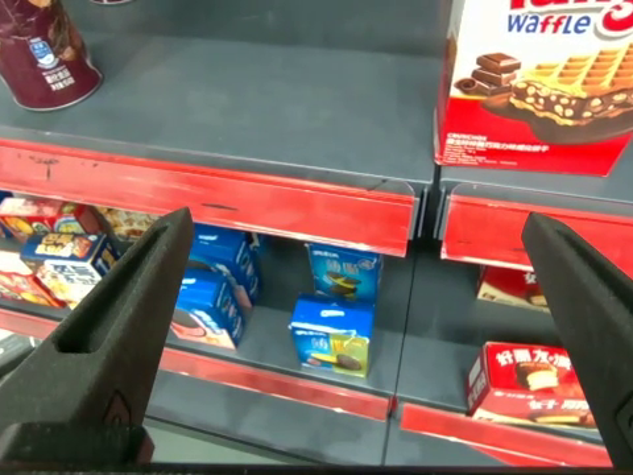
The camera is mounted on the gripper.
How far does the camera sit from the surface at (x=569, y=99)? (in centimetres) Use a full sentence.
The surface at (x=569, y=99) has a depth from the camera of 20.7 cm.

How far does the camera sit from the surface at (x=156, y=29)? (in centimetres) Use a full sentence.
The surface at (x=156, y=29) has a depth from the camera of 40.3 cm.

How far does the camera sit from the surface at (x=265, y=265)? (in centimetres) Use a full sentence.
The surface at (x=265, y=265) has a depth from the camera of 73.1 cm.

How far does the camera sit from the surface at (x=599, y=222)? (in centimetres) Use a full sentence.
The surface at (x=599, y=222) has a depth from the camera of 22.9 cm.

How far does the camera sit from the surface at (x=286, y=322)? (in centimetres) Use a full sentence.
The surface at (x=286, y=322) has a depth from the camera of 66.5 cm.

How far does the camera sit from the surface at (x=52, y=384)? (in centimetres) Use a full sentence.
The surface at (x=52, y=384) has a depth from the camera of 7.1 cm.

